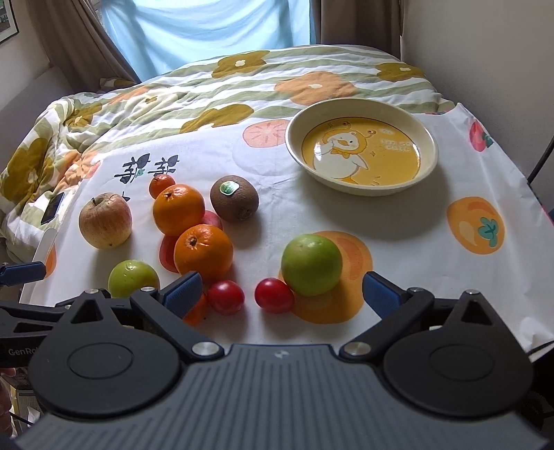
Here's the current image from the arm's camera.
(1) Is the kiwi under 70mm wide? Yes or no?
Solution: yes
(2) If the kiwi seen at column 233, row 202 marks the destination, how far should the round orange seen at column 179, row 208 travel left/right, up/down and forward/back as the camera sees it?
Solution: 58mm right, 6mm up, 6mm forward
